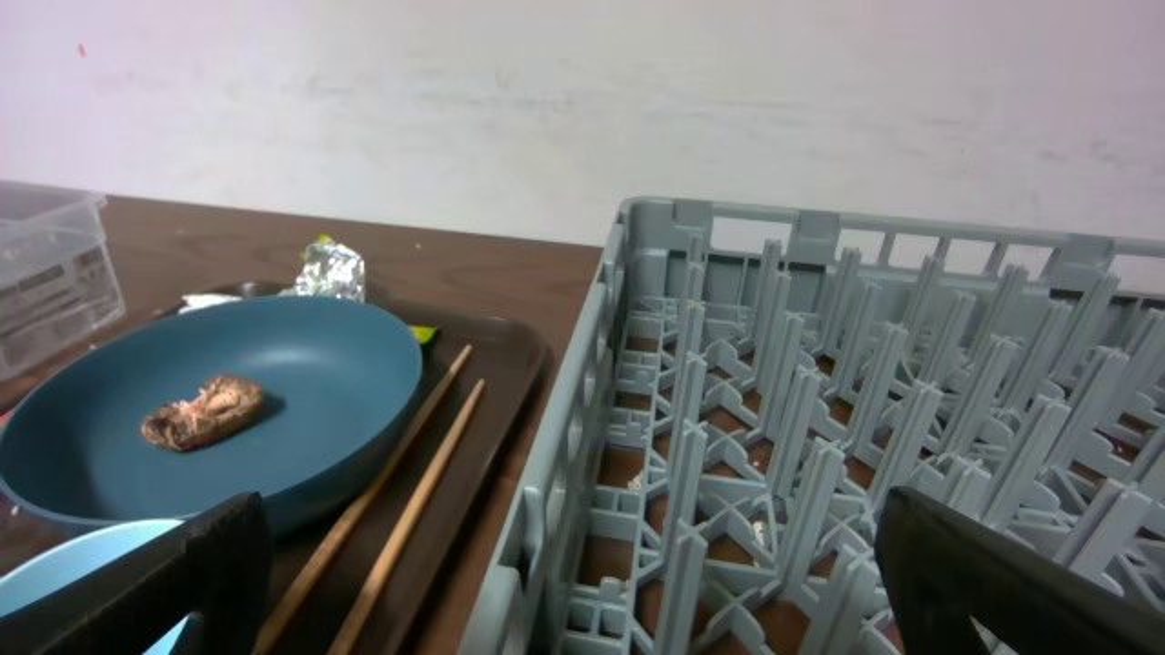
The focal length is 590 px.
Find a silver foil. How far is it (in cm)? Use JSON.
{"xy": [330, 275], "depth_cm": 47.4}
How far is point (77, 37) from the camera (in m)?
0.634
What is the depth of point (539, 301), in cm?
52.1
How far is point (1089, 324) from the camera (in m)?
0.389
